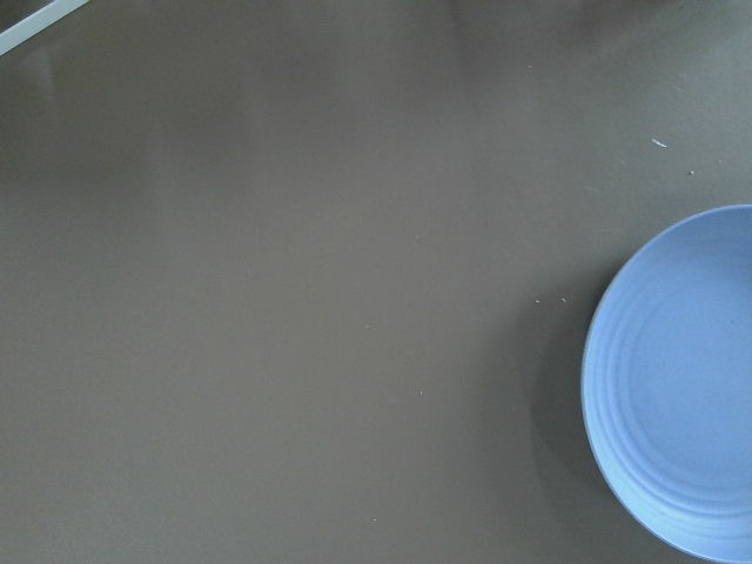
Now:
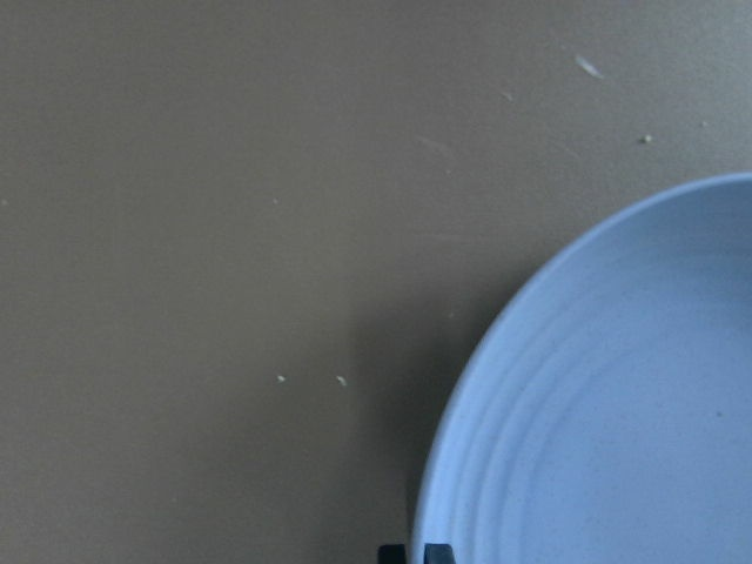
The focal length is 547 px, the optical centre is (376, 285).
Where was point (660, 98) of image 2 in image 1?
[696, 151]
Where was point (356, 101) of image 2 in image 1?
[554, 176]
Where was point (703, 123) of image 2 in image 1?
[719, 160]
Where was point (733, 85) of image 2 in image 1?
[732, 139]
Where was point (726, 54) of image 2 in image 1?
[726, 125]
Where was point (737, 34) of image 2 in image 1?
[730, 114]
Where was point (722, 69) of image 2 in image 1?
[725, 132]
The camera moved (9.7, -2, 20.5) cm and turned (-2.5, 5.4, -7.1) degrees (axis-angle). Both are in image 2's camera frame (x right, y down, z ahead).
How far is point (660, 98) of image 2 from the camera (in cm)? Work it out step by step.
In image 1: (696, 151)
Lens distortion: small
Without the rotation = (696, 151) rotated by (2.5, -5.4, 7.1) degrees = (648, 169)
Disparity in y = 169 - 98 = 71 px
Pixels from centre = 169 - 285 = -116 px
Depth = (focal length × move down - pixels from centre × move ahead) / disparity = (547 × (-2) - (-116) × 20.5) / 71 = (-1094 - (-2378)) / 71 = 1284 / 71 = 18.1 cm
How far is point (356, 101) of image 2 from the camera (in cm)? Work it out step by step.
In image 1: (554, 176)
Lens distortion: small
Without the rotation = (554, 176) rotated by (2.5, -5.4, 7.1) degrees = (513, 174)
Disparity in x = 513 - 356 = 157 px
Pixels from centre = 513 - 376 = 137 px
Depth = (focal length × move right - pixels from centre × move ahead) / disparity = (547 × 9.7 - 137 × 20.5) / 157 = (5305.9 - 2808.5) / 157 = 2497.4 / 157 = 15.9 cm
